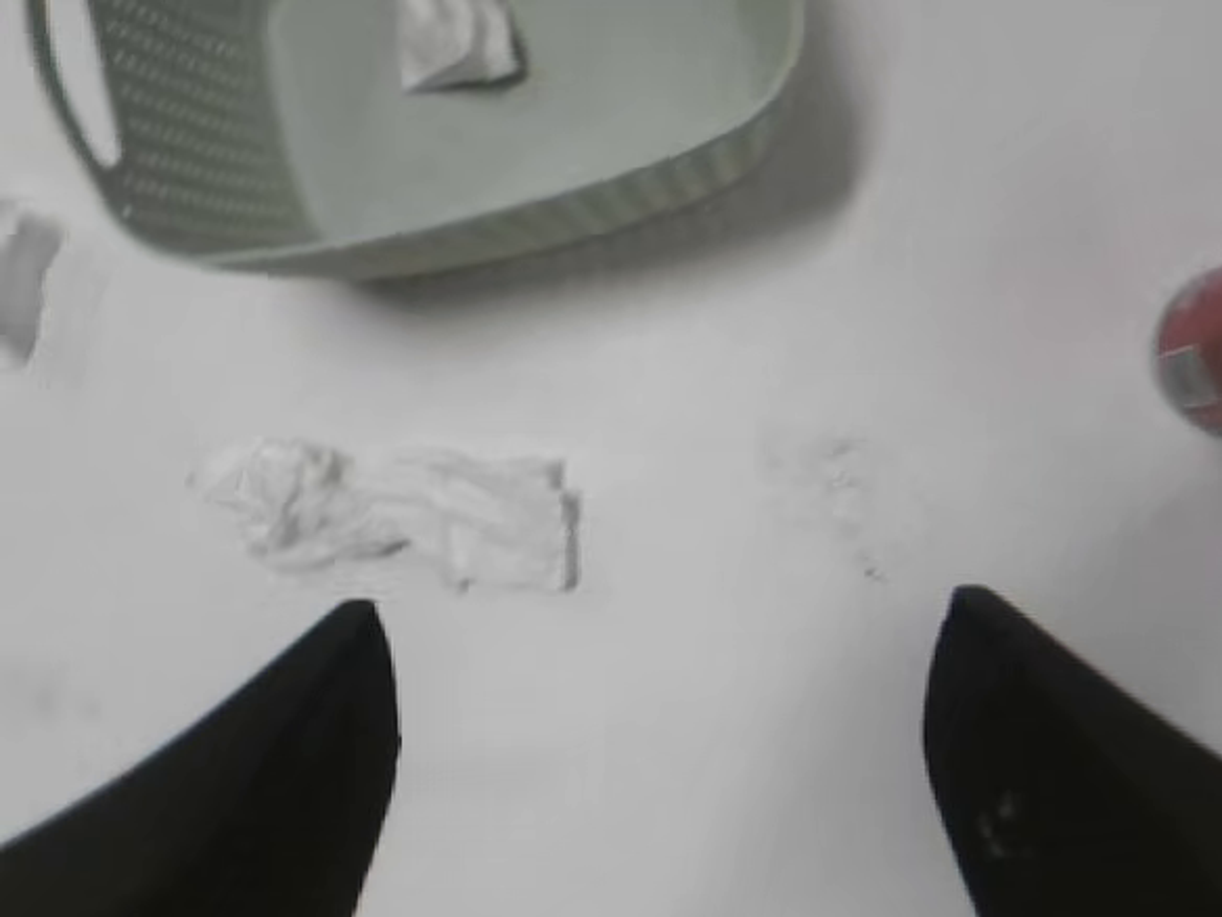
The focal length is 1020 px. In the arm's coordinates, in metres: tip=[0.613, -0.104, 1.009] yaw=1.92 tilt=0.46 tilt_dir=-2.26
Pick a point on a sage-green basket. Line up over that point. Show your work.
Sage-green basket: pixel (281, 155)
Where the gripper would land: (818, 515)
Offset right in the picture ≈ -0.188 m
Offset up in the picture ≈ 0.127 m
Picture right, in the arm's axes = (cos(yaw), sin(yaw)) = (cos(1.92), sin(1.92)) = (-0.342, 0.940)
Picture up, in the arm's axes = (-sin(yaw), cos(yaw)) = (-0.940, -0.342)
Move = offset right × picture right + offset up × picture up = -0.188 × (-0.342, 0.940) + 0.127 × (-0.940, -0.342) = (-0.055, -0.220) m
Target = tip + move = (0.613, -0.104) + (-0.055, -0.220) = (0.558, -0.324) m
Distance to move = √((-0.055)² + (-0.220)²) = 0.227 m
Lined up before moving (within 0.02 m)? 0.227 ≥ 0.02, so no
